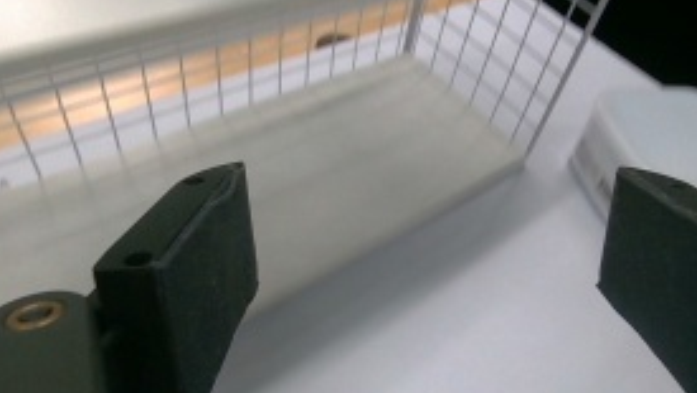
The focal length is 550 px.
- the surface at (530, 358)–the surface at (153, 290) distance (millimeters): 306
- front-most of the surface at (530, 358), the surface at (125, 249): surface at (125, 249)
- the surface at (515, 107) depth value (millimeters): 494
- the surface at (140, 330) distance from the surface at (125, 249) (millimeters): 12
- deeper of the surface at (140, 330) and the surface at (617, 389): surface at (617, 389)
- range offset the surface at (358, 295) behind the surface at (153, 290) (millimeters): 274
